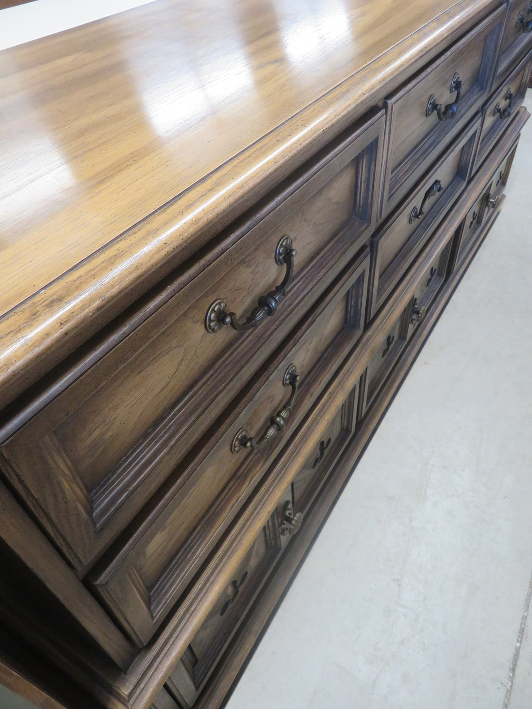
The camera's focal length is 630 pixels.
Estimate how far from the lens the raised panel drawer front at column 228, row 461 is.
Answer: roughly 56 cm
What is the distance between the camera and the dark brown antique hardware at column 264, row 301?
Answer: roughly 49 cm
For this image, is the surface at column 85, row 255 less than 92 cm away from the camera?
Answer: yes
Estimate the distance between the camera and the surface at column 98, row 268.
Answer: roughly 36 cm
